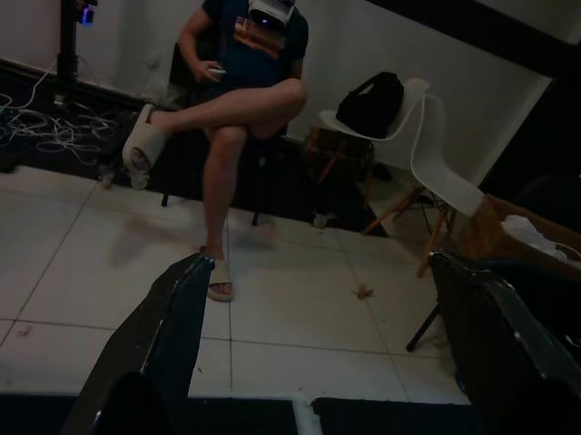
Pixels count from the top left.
The real-world distance between pixel 489,199 and pixel 409,384 is approximately 621 millimetres.
Of pixel 214,118 and pixel 391,347, the one with the larger depth is pixel 391,347.
Pixel 238,19 and pixel 32,133 are 907 millimetres apart.
The depth of pixel 32,133 is 1423 millimetres.
The real-world distance between pixel 214,118 and pixel 14,304 is approximately 683 millimetres.
Pixel 409,384 is at a depth of 1098 millimetres.
